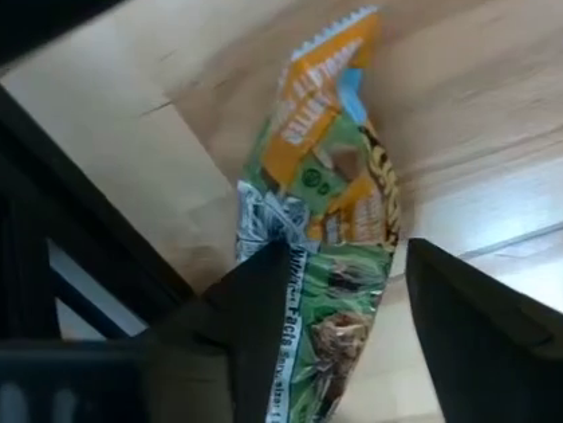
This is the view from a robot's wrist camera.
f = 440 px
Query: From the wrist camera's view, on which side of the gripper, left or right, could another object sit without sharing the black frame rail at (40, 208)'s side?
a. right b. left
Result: a
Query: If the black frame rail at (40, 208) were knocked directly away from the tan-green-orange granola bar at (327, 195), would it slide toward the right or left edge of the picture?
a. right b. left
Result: b
